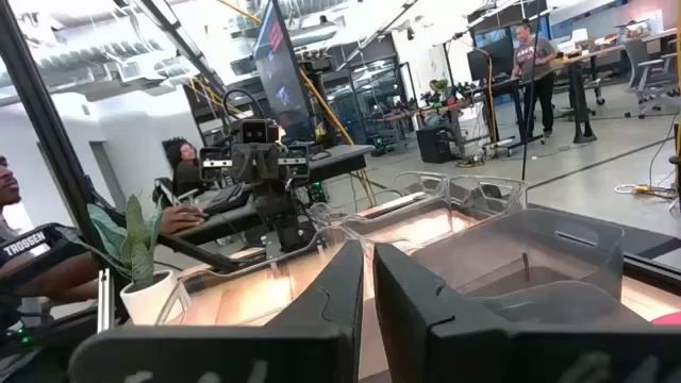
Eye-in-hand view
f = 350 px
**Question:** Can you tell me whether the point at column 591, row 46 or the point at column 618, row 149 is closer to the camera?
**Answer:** The point at column 618, row 149.

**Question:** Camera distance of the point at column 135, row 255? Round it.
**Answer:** Approx. 0.6 m.

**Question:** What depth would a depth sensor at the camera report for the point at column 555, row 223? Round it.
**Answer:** Approx. 0.4 m.

